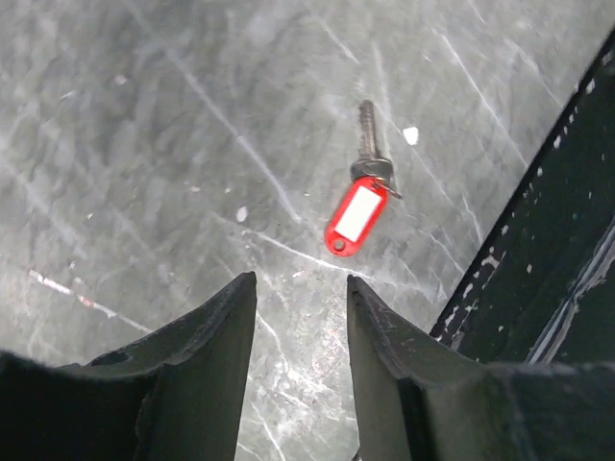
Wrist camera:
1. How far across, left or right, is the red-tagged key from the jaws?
Approximately 3.1 centimeters right.
